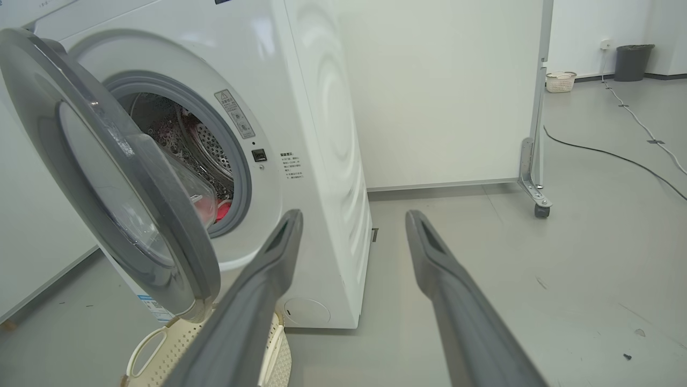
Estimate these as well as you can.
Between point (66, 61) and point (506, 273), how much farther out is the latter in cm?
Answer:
48.1 cm
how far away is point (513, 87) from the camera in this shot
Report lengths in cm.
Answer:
81.6 cm
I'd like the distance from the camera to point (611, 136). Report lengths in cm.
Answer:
128.6 cm
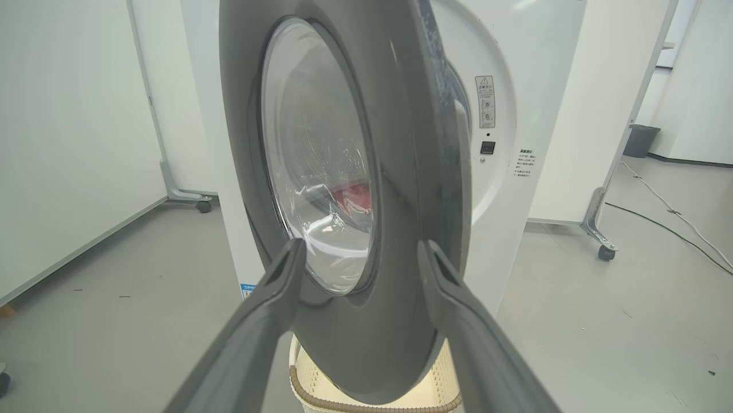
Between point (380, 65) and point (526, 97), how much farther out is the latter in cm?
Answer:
29.3 cm
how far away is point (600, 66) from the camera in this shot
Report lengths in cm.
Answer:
84.9 cm
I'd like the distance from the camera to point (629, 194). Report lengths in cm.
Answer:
162.6 cm
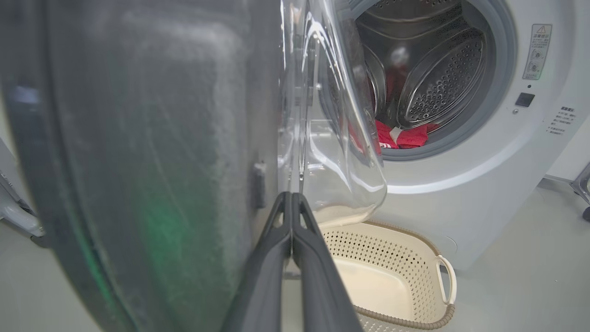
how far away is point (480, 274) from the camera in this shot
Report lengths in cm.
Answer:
59.9 cm
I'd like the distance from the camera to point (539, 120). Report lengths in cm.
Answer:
34.4 cm
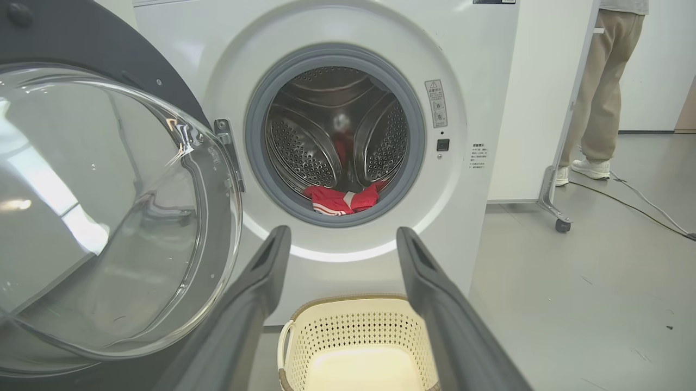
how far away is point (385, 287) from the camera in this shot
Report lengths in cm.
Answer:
59.0 cm
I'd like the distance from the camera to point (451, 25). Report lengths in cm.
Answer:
37.7 cm
